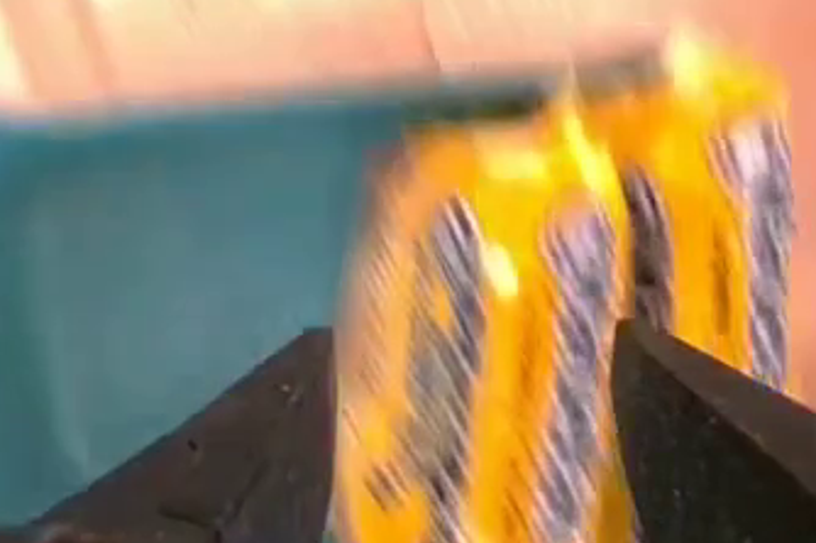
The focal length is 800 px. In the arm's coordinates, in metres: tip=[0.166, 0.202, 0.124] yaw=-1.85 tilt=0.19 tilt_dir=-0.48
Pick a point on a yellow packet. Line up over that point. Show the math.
Yellow packet: at (536, 350)
Going straight down, the gripper lands at: (412, 212)
Offset right in the image ~ 0.022 m
Offset up in the image ~ -0.018 m
Image right, in the arm's axes = (cos(yaw), sin(yaw)) = (cos(-1.85), sin(-1.85)) = (-0.276, -0.961)
Image up, in the arm's axes = (-sin(yaw), cos(yaw)) = (0.961, -0.276)
Move = offset right * image right + offset up * image up = 0.022 * (-0.276, -0.961) + (-0.018) * (0.961, -0.276) = (-0.023, -0.016) m
New position = tip + move = (0.166, 0.202) + (-0.023, -0.016) = (0.143, 0.186) m
Length of the move = sqrt((-0.023)**2 + (-0.016)**2) = 0.028 m
Lined up before the move (within 0.02 m)? 0.028 >= 0.02, so no
